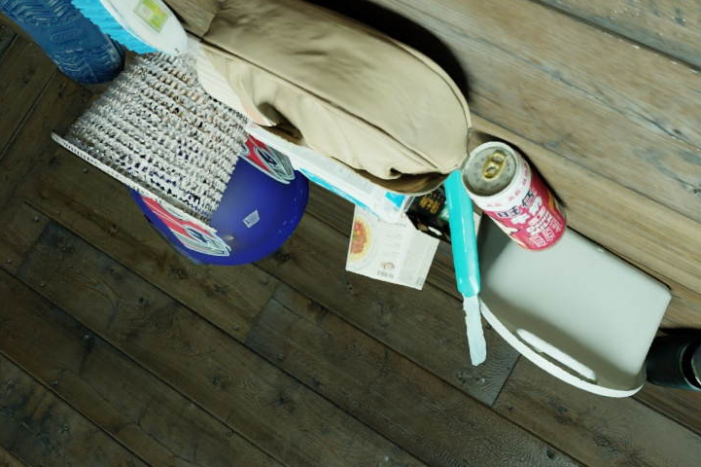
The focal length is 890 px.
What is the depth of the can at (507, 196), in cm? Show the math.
Edge pixels: (470, 152), (558, 240)
Real span parallel to the image plane ≈ 10.7 cm
Span in the image = √((558 - 470)² + (240 - 152)²) = 124 px
Distance from the camera = focal length × real span / span in the image = 890 × 10.7 / 124 = 76.8 cm
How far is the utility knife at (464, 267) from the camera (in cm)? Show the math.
Edge pixels: (455, 170), (480, 364)
Real span parallel to the image plane ≈ 18.6 cm
Span in the image = √((480 - 455)² + (364 - 170)²) = 196 px
Distance from the camera = focal length × real span / span in the image = 890 × 18.6 / 196 = 84.5 cm
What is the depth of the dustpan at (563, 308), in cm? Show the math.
Edge pixels: (478, 230), (657, 334)
Real span parallel to the image plane ≈ 21.9 cm
Span in the image = √((657 - 478)² + (334 - 230)²) = 207 px
Distance from the camera = focal length × real span / span in the image = 890 × 21.9 / 207 = 94.2 cm
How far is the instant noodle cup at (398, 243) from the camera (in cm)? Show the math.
Edge pixels: (349, 238), (434, 258)
Real span parallel to the image plane ≈ 10.7 cm
Span in the image = √((434 - 349)² + (258 - 238)²) = 87 px
Distance from the camera = focal length × real span / span in the image = 890 × 10.7 / 87 = 109.5 cm
